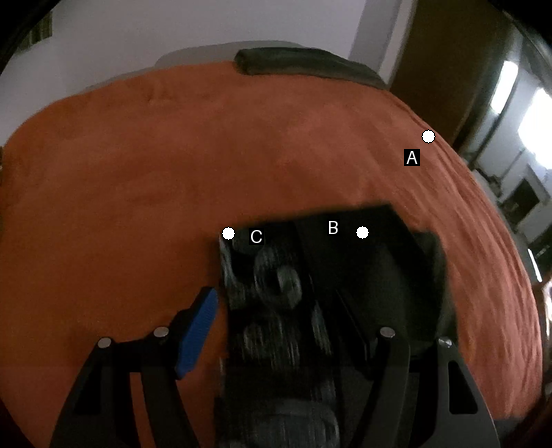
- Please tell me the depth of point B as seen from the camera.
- 20.4 cm
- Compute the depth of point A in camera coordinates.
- 46.9 cm
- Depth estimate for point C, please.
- 19.4 cm
